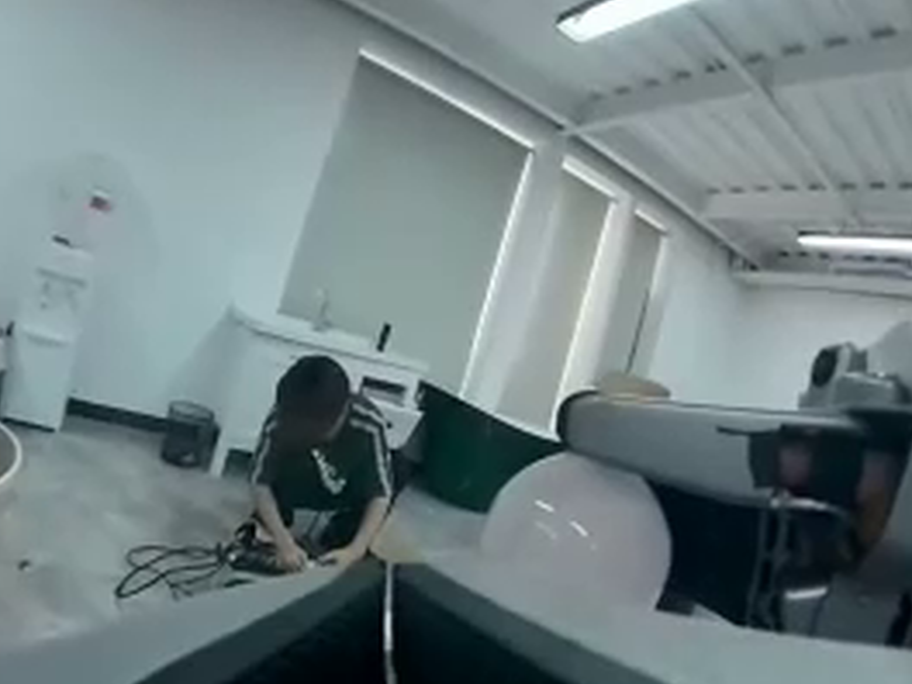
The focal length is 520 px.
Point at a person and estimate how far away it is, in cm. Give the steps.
Location: (316, 457)
Endpoints: (252, 455), (390, 489)
Span in pixels = √((390 − 252)² + (489 − 455)²) = 142 px
Real span ≈ 50.0 cm
Depth = focal length × real span ÷ span in pixels = 520 × 50.0 ÷ 142 = 183.1 cm
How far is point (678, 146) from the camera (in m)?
3.74
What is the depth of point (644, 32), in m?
2.58
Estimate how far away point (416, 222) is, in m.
3.44
